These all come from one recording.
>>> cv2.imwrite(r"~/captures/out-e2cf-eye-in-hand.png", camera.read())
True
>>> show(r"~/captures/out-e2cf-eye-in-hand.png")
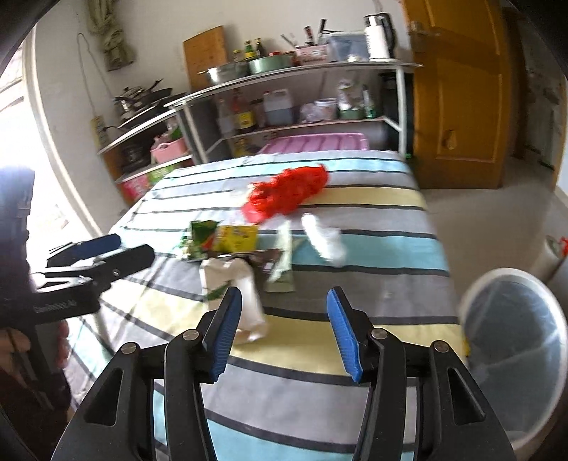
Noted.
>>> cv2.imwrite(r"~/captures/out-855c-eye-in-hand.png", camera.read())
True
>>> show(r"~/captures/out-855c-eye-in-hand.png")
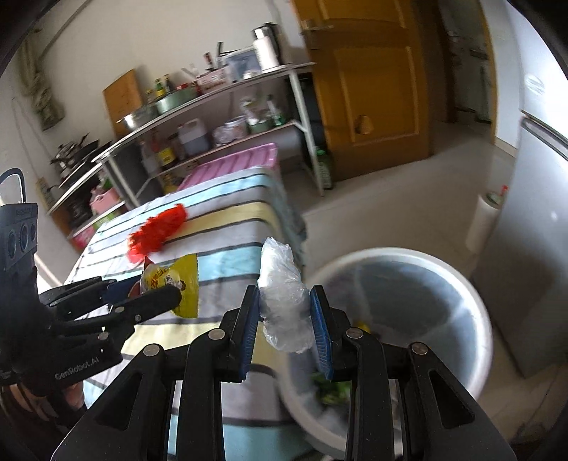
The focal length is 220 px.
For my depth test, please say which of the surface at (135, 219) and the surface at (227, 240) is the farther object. The surface at (135, 219) is the more distant one.
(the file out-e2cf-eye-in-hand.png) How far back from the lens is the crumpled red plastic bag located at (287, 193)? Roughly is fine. Somewhere near 258 mm.
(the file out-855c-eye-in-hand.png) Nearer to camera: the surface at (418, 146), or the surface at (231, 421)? The surface at (231, 421), I think.
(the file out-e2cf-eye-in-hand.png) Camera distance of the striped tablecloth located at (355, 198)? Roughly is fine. Estimated at 280 mm.
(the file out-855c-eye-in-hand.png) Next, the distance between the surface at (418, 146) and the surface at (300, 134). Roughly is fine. I get 812 mm.
